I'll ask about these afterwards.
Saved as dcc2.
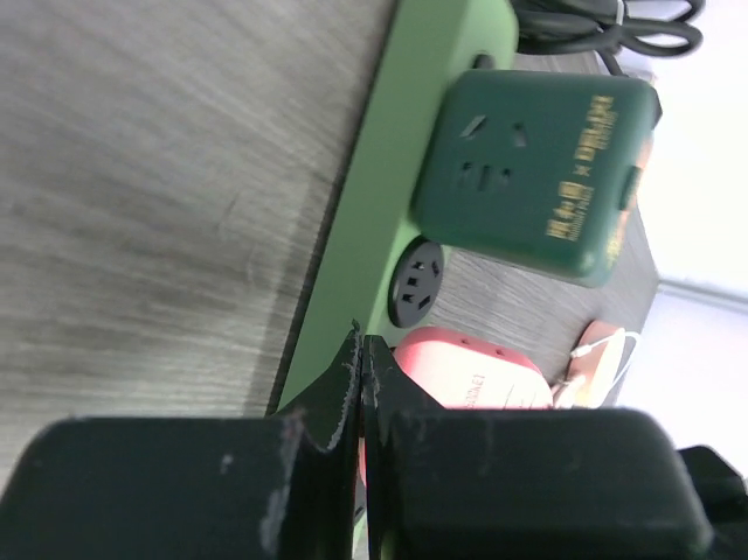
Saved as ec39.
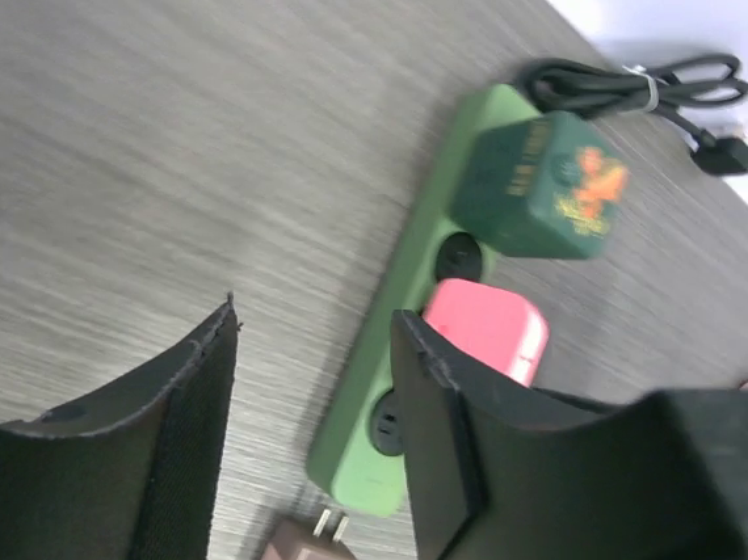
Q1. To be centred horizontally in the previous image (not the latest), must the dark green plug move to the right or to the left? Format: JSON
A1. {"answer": "left"}

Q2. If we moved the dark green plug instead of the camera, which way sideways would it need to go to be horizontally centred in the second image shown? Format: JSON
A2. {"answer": "left"}

